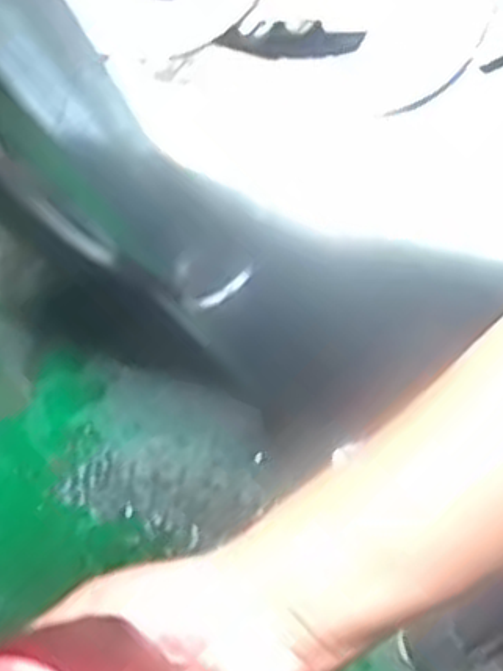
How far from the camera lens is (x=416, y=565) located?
377mm

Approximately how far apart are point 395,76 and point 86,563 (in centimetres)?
81.4

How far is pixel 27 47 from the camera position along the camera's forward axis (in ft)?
1.484

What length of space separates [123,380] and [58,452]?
116mm

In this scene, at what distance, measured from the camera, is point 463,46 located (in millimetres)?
685

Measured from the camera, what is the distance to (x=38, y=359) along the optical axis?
4.534 feet

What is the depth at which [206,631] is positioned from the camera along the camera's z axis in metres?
0.387

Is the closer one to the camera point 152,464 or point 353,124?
point 353,124

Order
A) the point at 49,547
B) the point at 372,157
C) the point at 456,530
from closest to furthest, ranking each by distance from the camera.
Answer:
the point at 456,530 → the point at 372,157 → the point at 49,547

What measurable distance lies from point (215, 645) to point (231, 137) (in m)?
0.391

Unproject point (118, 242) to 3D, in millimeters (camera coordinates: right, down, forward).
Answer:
(-85, -61, 699)

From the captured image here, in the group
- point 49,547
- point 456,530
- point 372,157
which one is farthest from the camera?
point 49,547

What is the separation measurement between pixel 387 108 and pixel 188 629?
41.3cm

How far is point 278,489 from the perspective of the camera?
1327mm

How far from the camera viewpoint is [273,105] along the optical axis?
0.697 metres

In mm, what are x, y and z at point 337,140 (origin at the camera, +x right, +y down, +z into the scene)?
(57, -129, 698)

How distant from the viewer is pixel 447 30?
0.687 metres

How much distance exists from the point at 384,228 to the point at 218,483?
0.703 metres

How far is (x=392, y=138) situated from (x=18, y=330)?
809 millimetres

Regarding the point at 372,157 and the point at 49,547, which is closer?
the point at 372,157

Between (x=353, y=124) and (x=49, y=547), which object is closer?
(x=353, y=124)

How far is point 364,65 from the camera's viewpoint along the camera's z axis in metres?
0.694

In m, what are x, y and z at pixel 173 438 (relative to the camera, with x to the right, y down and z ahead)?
(-0.095, 0.125, 1.344)
